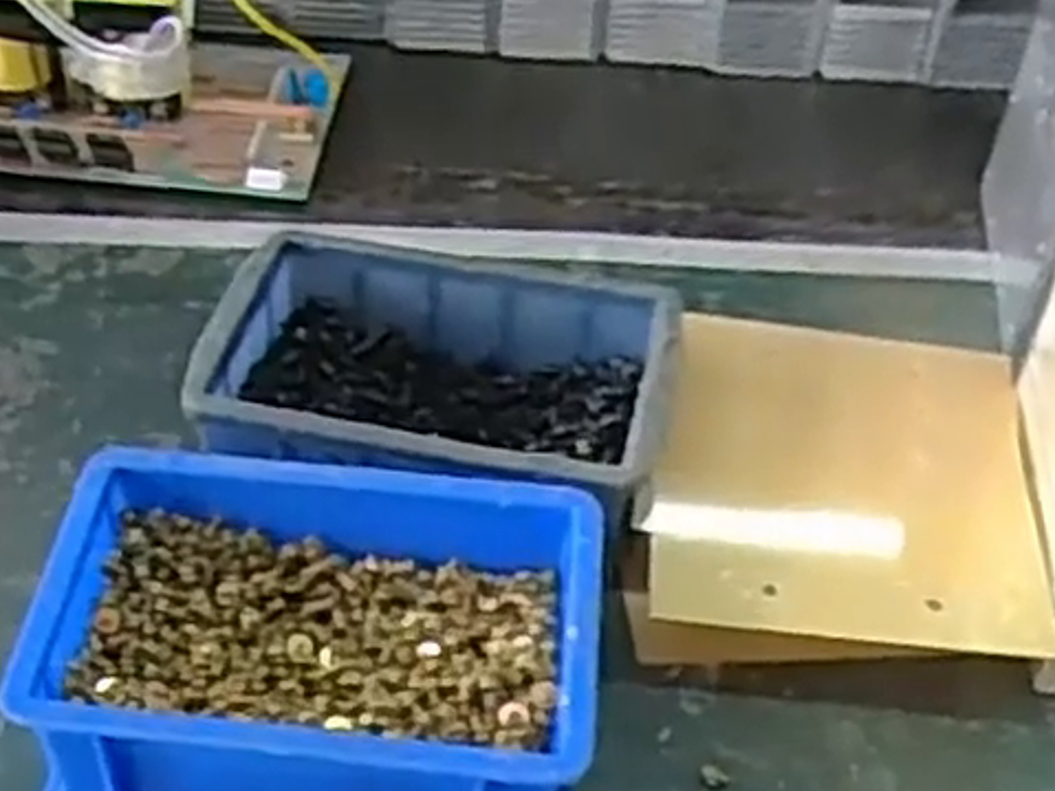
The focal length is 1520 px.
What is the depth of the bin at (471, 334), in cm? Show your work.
Endpoints: (205, 324), (666, 428)
Physical size ≈ 15.2 cm
Apparent size = √((666 - 205)² + (428 - 324)²) = 473 px
Distance = focal length × physical size / apparent size = 1520 × 15.2 / 473 = 48.8 cm
